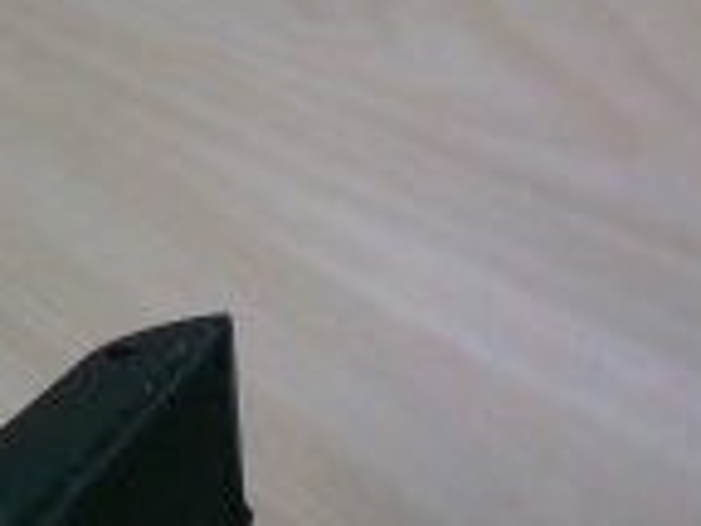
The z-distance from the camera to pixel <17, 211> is 20.8 centimetres.
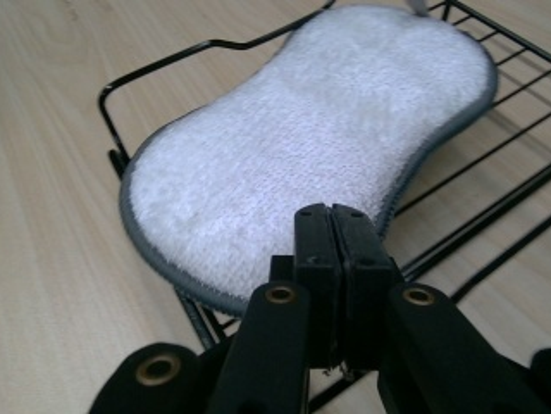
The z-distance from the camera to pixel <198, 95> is 23.4 centimetres.
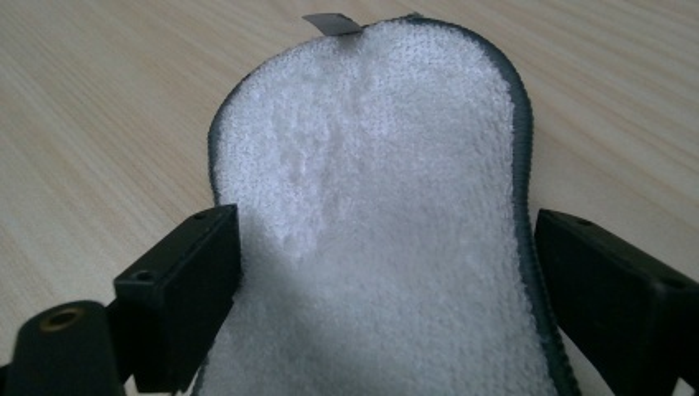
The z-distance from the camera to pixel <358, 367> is 8.2 centimetres.
